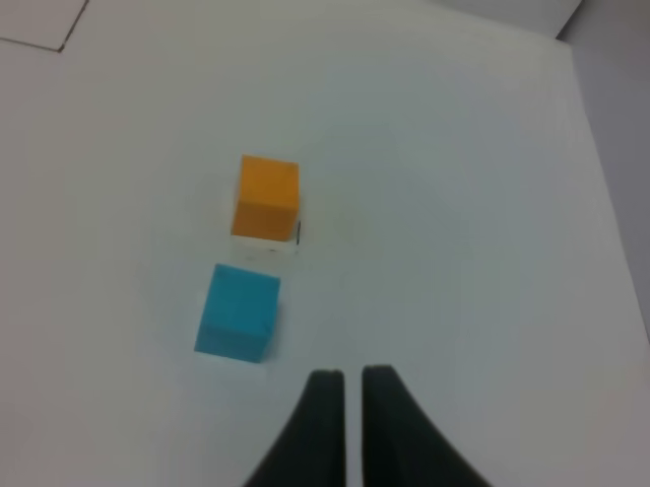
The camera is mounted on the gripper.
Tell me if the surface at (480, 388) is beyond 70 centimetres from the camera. nope
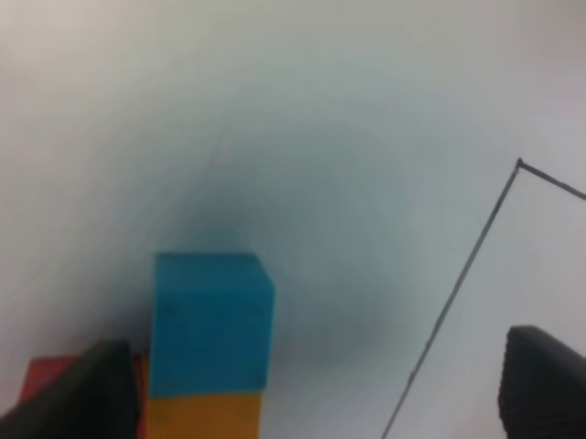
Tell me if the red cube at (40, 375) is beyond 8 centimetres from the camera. yep
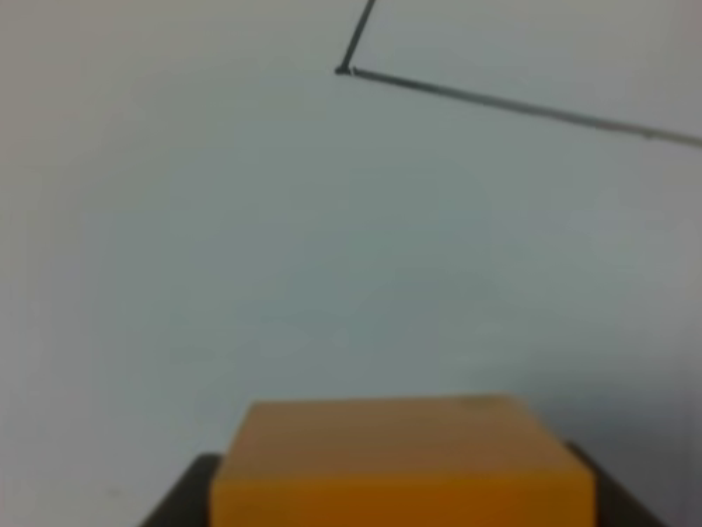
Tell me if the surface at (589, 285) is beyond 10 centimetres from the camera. yep
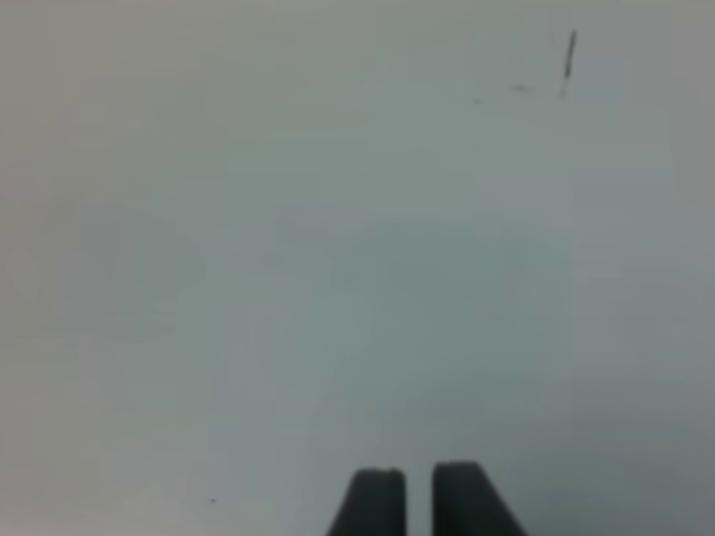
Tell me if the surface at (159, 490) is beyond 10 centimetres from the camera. yep
